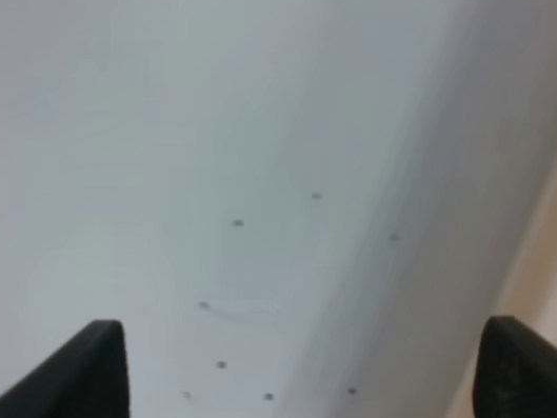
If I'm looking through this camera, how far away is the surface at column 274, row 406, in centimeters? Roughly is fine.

26 cm.

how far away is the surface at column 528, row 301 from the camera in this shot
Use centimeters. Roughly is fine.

24 cm.

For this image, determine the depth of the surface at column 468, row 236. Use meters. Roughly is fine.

0.24 m.

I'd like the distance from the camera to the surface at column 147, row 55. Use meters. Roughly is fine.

0.22 m.

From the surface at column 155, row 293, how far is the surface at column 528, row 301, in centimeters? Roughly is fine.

14 cm.

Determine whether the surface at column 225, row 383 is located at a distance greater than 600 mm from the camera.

No.

